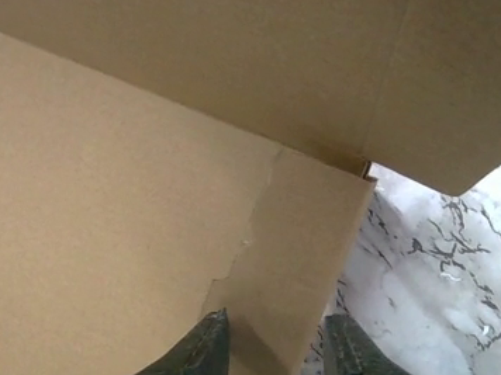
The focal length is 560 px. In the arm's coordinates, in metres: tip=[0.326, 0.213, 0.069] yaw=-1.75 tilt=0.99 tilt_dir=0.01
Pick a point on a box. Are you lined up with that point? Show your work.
Box: pixel (121, 118)
Spot straight below the gripper: (293, 320)
Offset right in the picture ≈ -0.062 m
Offset up in the picture ≈ 0.069 m
Picture right, in the arm's axes = (cos(yaw), sin(yaw)) = (cos(-1.75), sin(-1.75)) = (-0.178, -0.984)
Picture up, in the arm's axes = (-sin(yaw), cos(yaw)) = (0.984, -0.178)
Move = offset right × picture right + offset up × picture up = -0.062 × (-0.178, -0.984) + 0.069 × (0.984, -0.178) = (0.079, 0.049) m
Target = tip + move = (0.326, 0.213) + (0.079, 0.049) = (0.405, 0.262) m
Distance to move = √(0.079² + 0.049²) = 0.093 m
Lined up (within 0.02 m)? 0.093 ≥ 0.02, so no
